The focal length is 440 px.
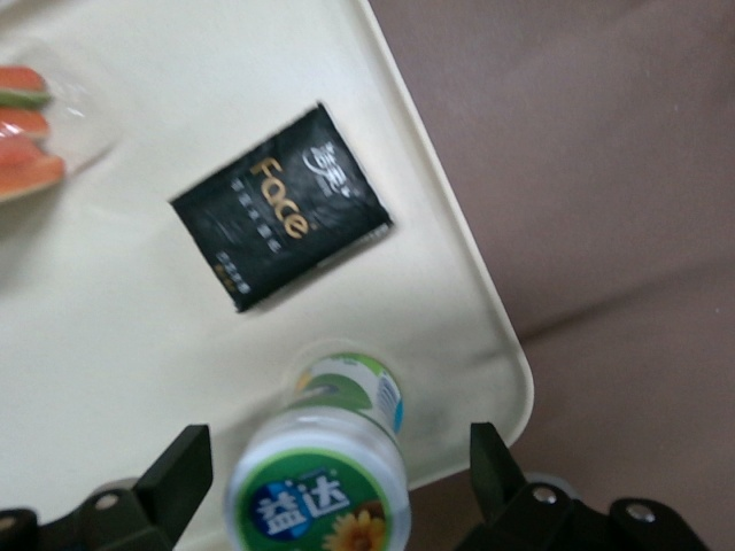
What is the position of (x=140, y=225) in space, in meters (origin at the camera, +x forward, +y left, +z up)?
(0.204, 0.107, 0.024)

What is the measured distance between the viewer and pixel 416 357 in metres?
0.202

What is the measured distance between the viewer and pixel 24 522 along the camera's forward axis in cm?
9.0

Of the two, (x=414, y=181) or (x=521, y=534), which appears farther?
(x=414, y=181)

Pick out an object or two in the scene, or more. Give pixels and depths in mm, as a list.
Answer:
- cream tray [137,346]: 211 mm
- green gum [323,488]: 122 mm

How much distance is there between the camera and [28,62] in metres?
0.198

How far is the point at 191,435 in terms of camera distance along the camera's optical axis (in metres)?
0.127

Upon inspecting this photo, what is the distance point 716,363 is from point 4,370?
337mm

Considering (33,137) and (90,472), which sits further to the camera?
(90,472)

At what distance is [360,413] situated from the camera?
0.447 feet

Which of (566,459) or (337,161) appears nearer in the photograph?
(337,161)

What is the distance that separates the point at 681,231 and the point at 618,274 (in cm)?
3.2

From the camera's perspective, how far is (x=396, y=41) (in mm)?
188

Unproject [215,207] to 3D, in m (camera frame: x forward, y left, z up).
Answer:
(0.172, 0.061, 0.027)

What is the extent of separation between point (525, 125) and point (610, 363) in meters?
0.112

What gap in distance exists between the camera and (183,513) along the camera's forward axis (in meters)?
0.117

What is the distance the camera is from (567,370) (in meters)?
0.199
